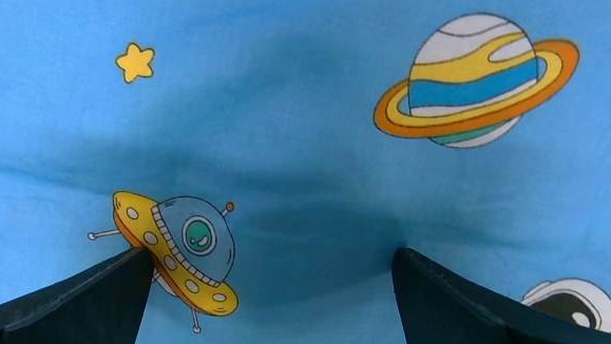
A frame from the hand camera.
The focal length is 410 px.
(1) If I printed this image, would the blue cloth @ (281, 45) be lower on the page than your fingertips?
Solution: No.
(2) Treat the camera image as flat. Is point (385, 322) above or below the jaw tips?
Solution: Point (385, 322) appears below the jaw tips in the camera image.
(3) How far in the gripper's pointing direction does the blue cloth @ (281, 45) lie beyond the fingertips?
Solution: The along-axis distance from the fingertips to the blue cloth works out to 3.5cm.
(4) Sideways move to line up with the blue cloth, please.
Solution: Measured sideways from the fingers, the position of the blue cloth is 0.3cm to the right.
